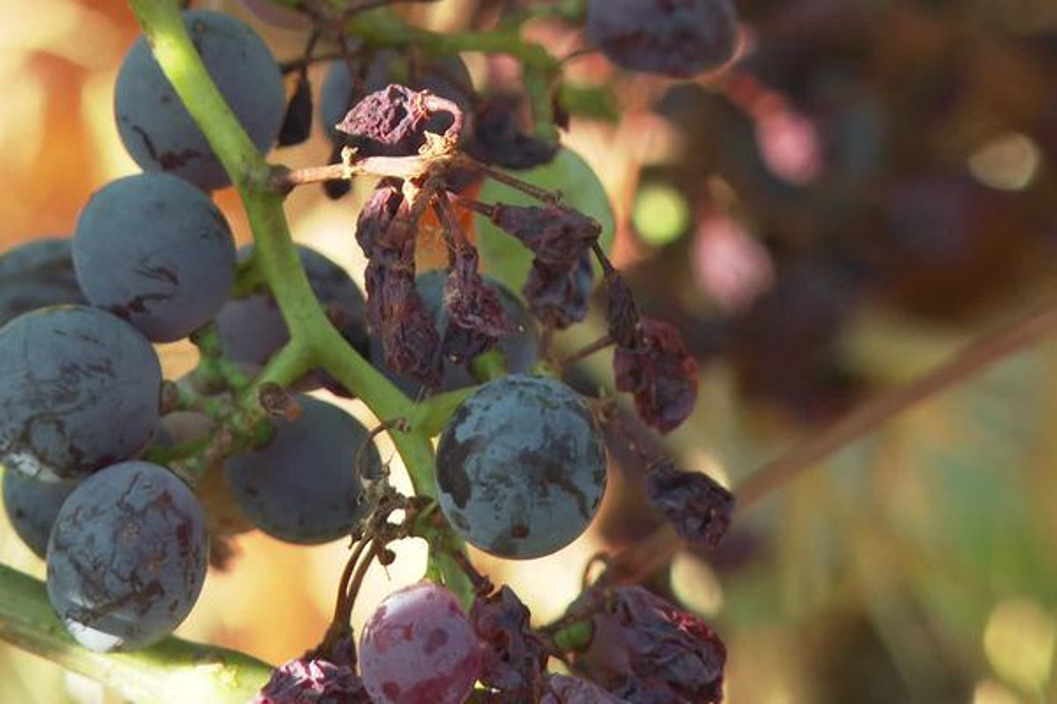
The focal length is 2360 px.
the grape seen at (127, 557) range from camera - 18.1 cm
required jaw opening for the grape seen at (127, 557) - 1.2 cm
